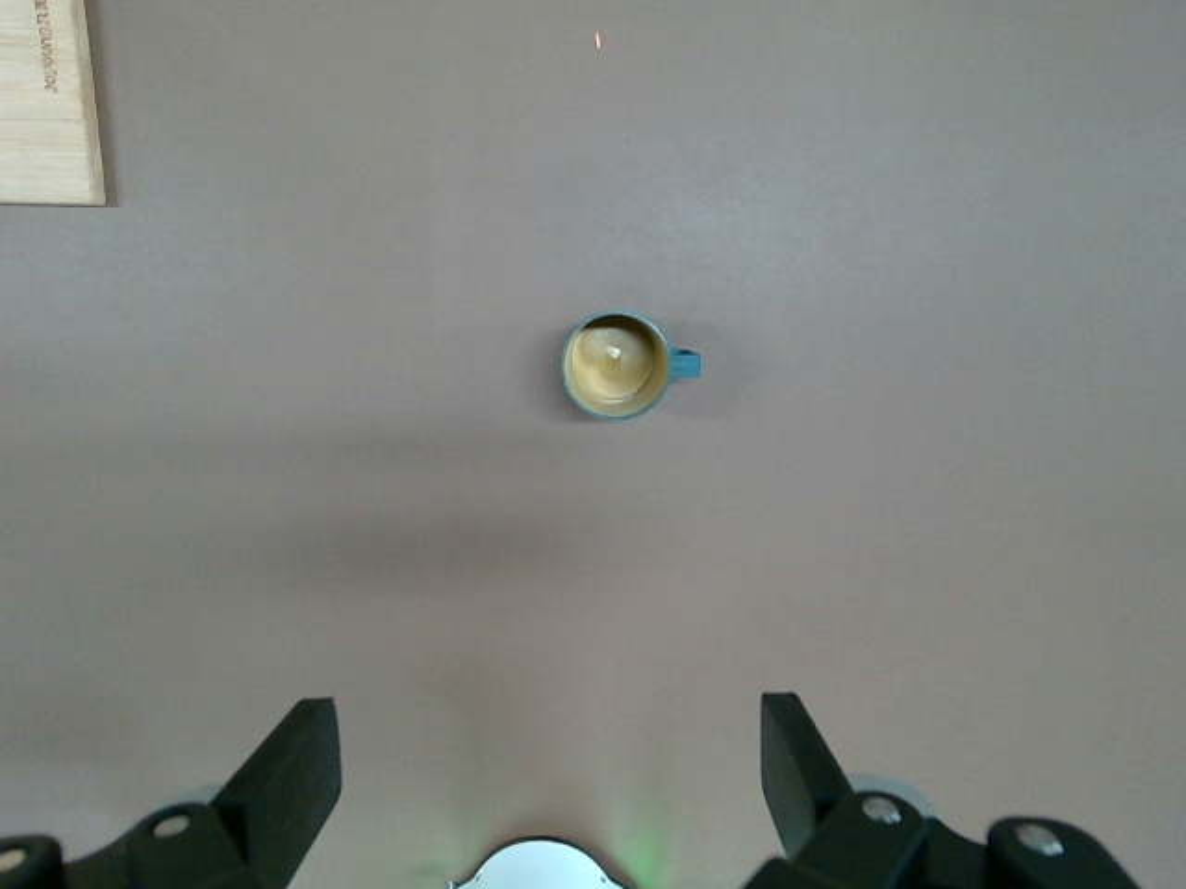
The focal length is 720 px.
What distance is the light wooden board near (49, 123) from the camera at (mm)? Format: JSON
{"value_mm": 591}
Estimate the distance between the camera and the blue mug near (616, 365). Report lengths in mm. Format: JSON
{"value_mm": 612}
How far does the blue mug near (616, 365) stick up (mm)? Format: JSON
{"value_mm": 51}
